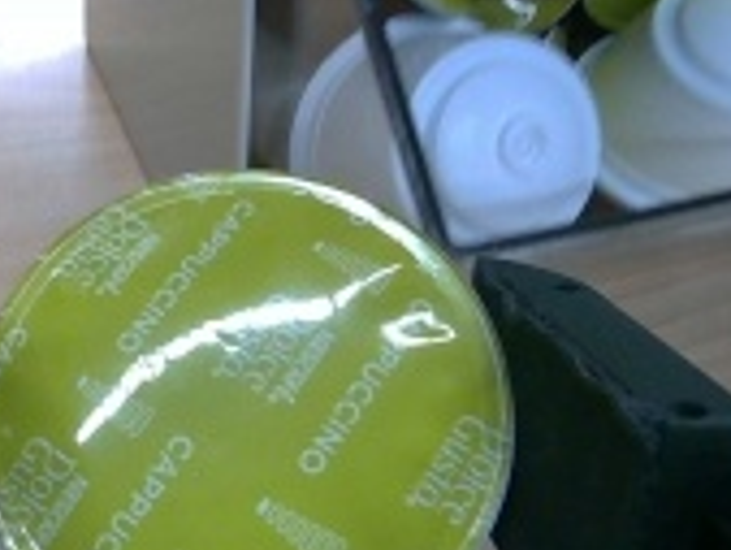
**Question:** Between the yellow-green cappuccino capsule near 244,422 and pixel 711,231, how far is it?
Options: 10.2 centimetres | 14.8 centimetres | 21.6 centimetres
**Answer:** 21.6 centimetres

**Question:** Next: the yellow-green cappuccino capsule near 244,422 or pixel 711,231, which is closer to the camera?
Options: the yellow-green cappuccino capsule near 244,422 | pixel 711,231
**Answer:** the yellow-green cappuccino capsule near 244,422

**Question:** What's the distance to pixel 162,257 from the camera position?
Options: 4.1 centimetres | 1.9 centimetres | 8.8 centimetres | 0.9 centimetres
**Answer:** 8.8 centimetres

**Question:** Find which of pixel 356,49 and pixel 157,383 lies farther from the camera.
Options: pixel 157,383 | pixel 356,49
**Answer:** pixel 356,49

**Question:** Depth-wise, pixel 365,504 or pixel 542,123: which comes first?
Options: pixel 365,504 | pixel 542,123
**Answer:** pixel 365,504

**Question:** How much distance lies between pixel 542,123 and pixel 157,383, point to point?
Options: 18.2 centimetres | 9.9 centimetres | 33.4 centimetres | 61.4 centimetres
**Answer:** 9.9 centimetres

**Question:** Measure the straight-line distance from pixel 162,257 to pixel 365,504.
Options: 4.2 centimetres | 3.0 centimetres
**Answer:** 3.0 centimetres

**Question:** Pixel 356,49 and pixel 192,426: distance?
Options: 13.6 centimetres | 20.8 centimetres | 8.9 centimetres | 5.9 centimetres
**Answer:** 8.9 centimetres

